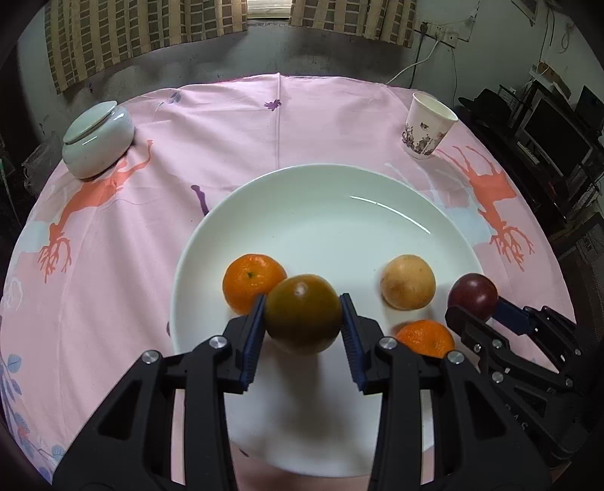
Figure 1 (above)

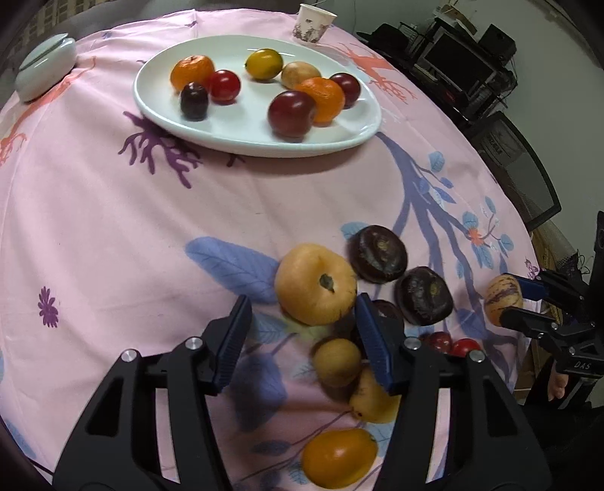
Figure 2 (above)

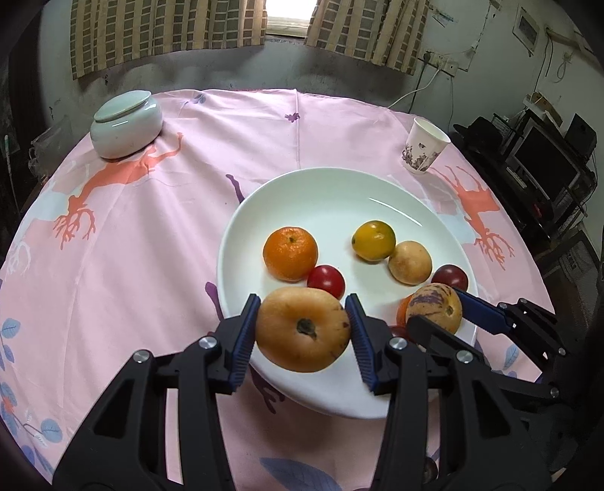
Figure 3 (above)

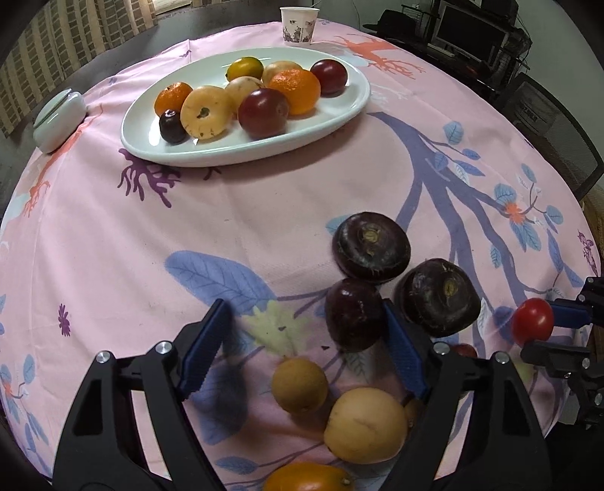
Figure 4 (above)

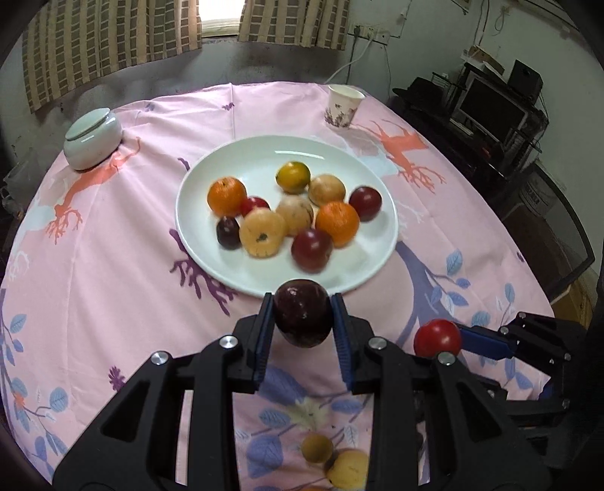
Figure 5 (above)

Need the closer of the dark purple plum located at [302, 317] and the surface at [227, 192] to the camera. The dark purple plum located at [302, 317]
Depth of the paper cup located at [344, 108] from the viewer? 15.0 inches
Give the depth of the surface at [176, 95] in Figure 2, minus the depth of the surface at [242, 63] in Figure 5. -24.9 inches
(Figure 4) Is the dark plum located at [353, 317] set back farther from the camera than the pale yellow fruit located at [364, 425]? Yes
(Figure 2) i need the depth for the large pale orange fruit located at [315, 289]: 4.4 inches
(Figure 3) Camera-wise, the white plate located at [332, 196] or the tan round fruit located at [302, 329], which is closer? The tan round fruit
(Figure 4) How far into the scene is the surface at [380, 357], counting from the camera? 4.1 inches
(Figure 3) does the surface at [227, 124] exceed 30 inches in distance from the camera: No
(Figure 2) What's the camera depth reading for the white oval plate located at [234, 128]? 6.6 inches
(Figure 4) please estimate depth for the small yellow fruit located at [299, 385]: 3.2 inches
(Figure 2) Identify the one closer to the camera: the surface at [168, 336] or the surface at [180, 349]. The surface at [180, 349]
